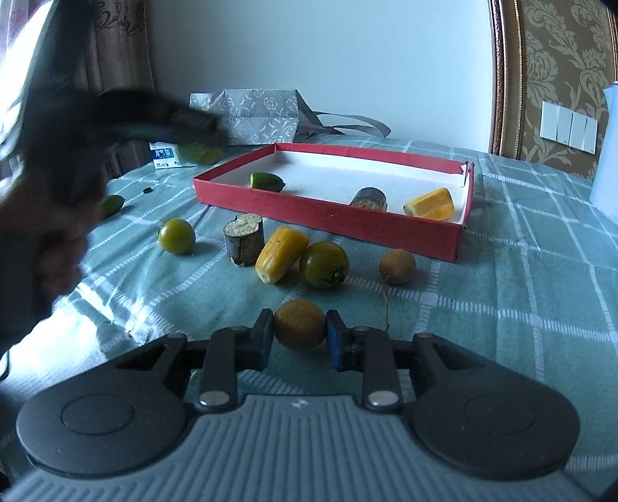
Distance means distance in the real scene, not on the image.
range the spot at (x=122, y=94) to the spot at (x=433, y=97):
744 mm
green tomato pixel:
(x=177, y=235)
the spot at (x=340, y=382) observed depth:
141 mm
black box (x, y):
not in view
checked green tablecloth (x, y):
(x=522, y=294)
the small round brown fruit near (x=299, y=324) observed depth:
126 mm
